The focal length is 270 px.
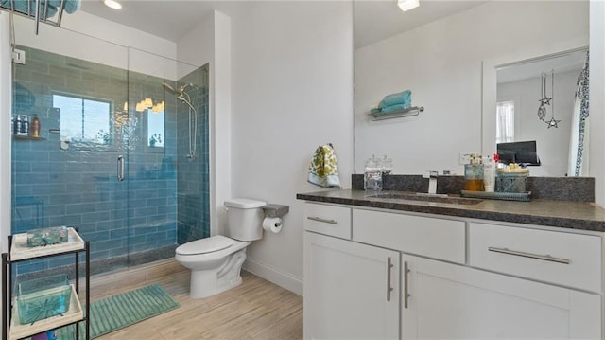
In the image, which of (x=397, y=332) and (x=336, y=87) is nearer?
(x=397, y=332)

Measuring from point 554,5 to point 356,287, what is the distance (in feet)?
5.18

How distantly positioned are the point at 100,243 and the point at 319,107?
264cm

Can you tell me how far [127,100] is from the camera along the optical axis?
115 inches

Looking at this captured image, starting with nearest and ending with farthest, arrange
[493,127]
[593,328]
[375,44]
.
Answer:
1. [593,328]
2. [493,127]
3. [375,44]

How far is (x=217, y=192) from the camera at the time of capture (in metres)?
2.75

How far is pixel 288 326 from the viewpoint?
1.77 metres

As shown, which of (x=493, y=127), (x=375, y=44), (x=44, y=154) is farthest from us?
(x=44, y=154)

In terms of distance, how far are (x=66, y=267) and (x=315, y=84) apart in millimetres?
2788

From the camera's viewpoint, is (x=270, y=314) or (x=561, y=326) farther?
(x=270, y=314)

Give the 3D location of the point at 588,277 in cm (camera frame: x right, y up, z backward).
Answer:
(80, -30, -77)

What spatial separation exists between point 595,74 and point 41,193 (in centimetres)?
394

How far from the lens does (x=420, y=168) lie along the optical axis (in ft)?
5.37

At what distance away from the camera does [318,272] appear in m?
1.44

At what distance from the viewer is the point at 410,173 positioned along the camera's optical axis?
5.48ft

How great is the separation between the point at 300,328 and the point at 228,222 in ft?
3.69

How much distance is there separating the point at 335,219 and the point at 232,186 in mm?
1725

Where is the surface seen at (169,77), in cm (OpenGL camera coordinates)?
(-154, 107, -318)

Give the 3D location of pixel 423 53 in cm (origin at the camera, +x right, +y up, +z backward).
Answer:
(72, 70, -164)

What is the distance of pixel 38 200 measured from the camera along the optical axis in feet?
8.30

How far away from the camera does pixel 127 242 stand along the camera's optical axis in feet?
9.57

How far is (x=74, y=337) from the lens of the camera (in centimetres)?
161

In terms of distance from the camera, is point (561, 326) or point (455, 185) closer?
point (561, 326)
